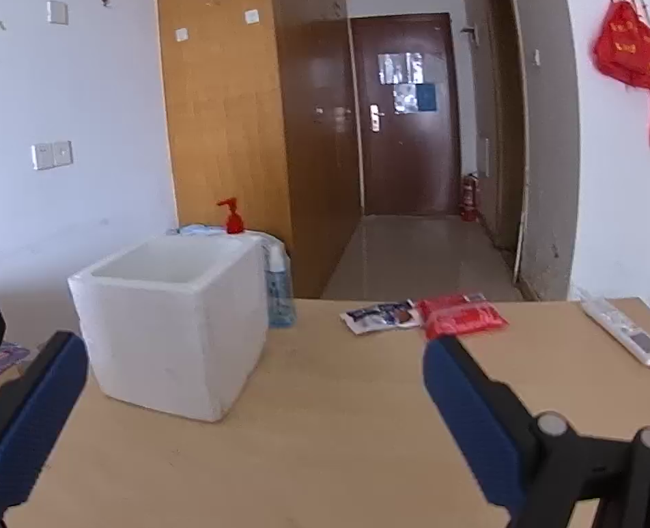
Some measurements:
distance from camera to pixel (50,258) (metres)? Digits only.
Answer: 1.19
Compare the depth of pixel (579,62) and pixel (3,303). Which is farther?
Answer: pixel (579,62)
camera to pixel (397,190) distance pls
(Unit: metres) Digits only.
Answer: 4.20
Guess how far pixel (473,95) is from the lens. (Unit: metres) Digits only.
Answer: 3.73
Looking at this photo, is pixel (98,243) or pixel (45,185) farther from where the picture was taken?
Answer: pixel (98,243)
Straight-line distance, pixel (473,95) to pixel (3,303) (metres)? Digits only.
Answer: 4.09
